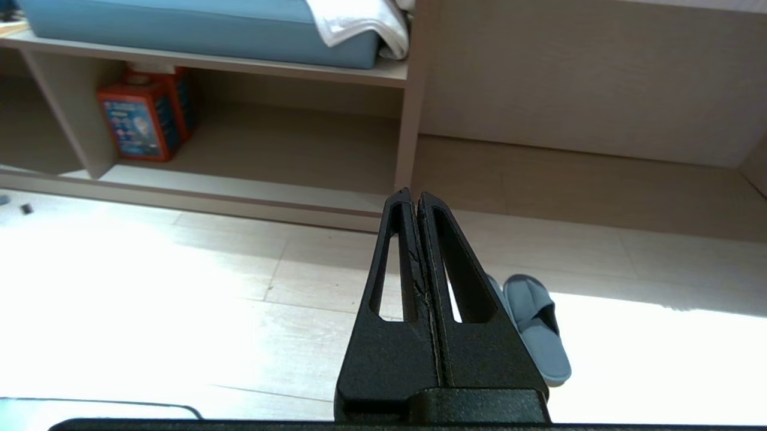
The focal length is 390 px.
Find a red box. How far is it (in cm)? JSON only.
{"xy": [136, 105], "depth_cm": 97.7}
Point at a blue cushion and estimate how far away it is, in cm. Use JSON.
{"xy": [251, 29], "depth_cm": 74.4}
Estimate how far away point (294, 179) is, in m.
1.06
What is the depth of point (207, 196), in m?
1.01
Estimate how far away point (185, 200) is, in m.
1.03
